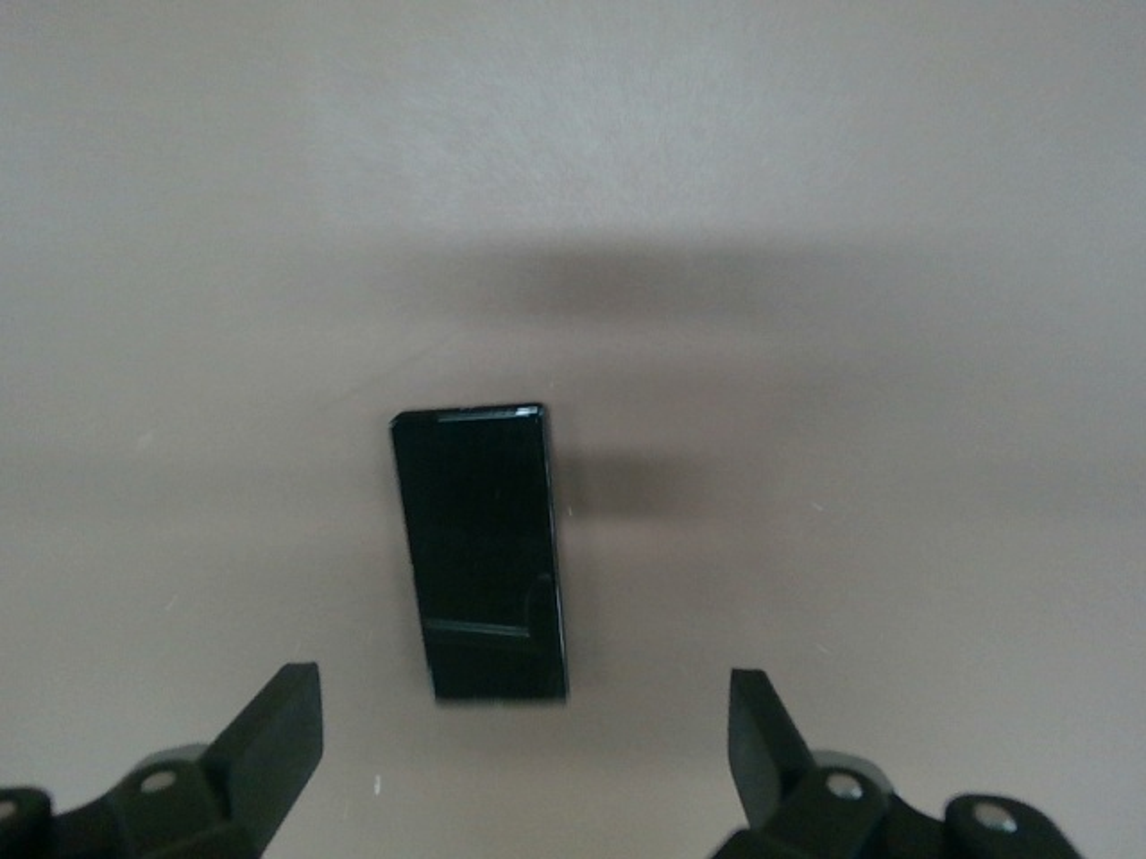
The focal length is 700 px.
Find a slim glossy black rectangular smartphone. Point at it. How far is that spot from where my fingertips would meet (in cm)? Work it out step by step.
Where the fingertips would meet: at (531, 684), depth ≈ 16.4 cm
Slim glossy black rectangular smartphone: at (471, 464), depth ≈ 31.6 cm
Forward = object depth − fingertip depth = 31.6 − 16.4 = 15.2 cm
Right of the fingertips ≈ -3.7 cm
Down from the fingertips ≈ -4.5 cm
Distance = √(forward² + right² + down²) = √(15.2² + (-3.7)² + (-4.5)²) = 16.3 cm
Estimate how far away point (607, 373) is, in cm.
30.9
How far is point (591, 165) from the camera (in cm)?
28.2
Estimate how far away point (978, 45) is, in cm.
26.4
